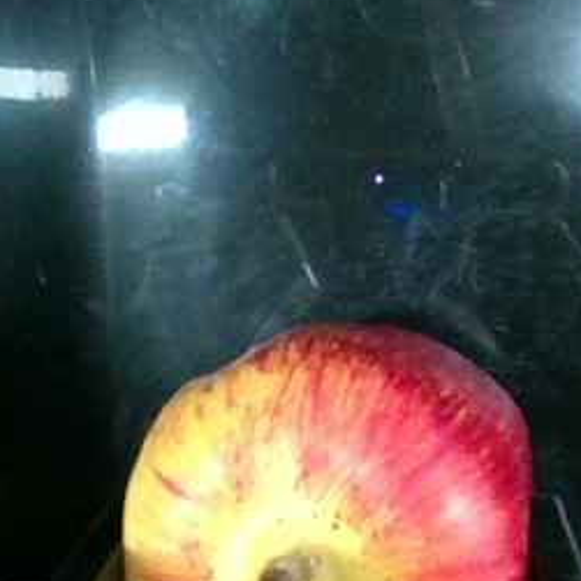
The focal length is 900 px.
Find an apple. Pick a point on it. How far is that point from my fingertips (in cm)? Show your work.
Where the fingertips would meet: pixel (335, 571), depth ≈ 16.4 cm
Apple: pixel (325, 510), depth ≈ 12.5 cm
Ahead = object depth - fingertip depth = 12.5 - 16.4 = -3.9 cm
Right of the fingertips ≈ 0.1 cm
Down from the fingertips ≈ -2.4 cm
Distance = √(ahead² + right² + down²) = √((-3.9)² + 0.1² + (-2.4)²) = 4.6 cm
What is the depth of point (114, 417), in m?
0.191
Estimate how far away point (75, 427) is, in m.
0.192
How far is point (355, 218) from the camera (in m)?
0.186
